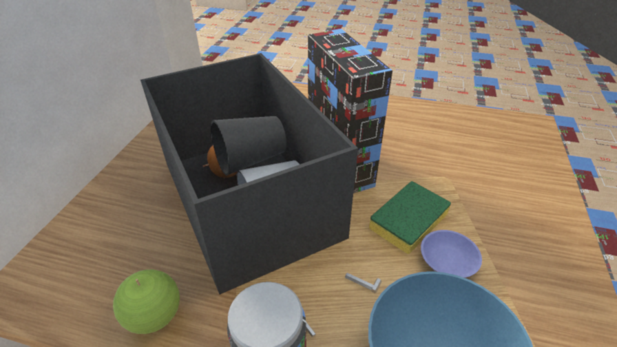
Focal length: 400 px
At what distance from the camera does the point at [331, 193] appear?
=> approx. 503 millimeters
From the camera, how far is the cup located at [246, 141]?
=> approx. 553 millimeters
I want to know how far the sponge located at [409, 216] is from the camera.
=> approx. 585 millimeters
What distance is the box located at [350, 96] from the camera at?
=> approx. 532 millimeters
Along the viewing direction, how far away is the hex key located at [364, 283]?
=> approx. 522 millimeters
Need the farther of the point at [339, 202] and the point at [583, 195] from the camera.
=> the point at [583, 195]
Find the distance between the point at [554, 339] and the camera.
=> approx. 473 millimeters
